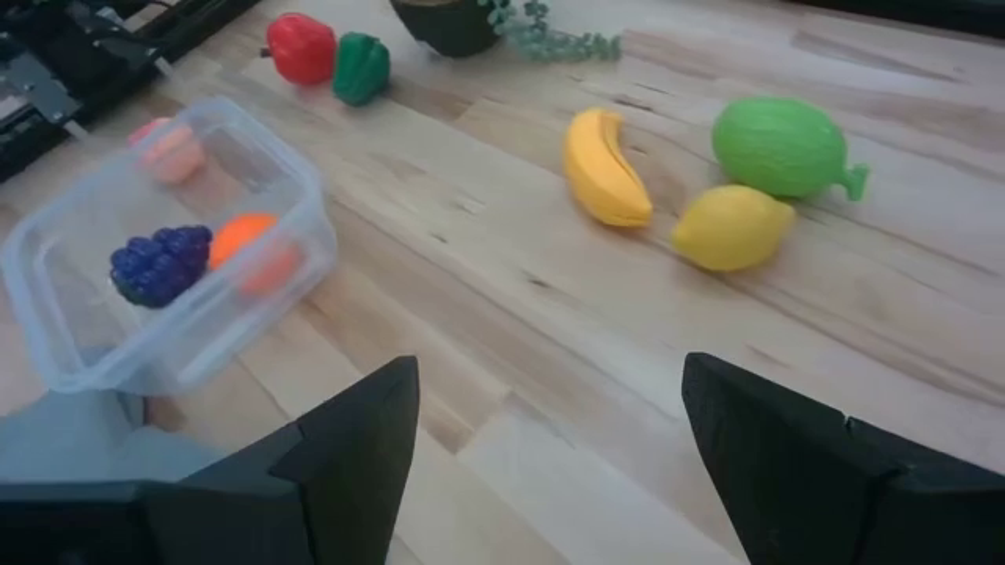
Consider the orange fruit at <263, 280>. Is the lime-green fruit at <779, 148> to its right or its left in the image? right
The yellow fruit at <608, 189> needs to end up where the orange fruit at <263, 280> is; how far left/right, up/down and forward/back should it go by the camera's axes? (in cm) left 19.4 / down 5.1 / forward 0.0
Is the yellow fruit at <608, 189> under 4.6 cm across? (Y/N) Y
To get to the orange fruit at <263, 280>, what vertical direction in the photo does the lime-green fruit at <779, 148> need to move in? down
